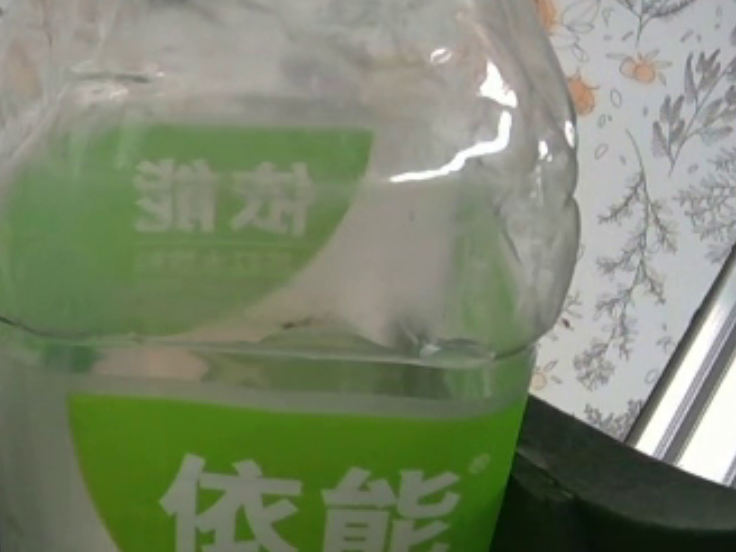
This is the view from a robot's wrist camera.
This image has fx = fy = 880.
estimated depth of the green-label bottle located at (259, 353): 81 mm
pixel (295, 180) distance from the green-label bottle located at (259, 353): 16 mm
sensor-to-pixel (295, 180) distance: 82 mm
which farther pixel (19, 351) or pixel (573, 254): pixel (573, 254)
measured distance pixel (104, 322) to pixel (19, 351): 10 mm
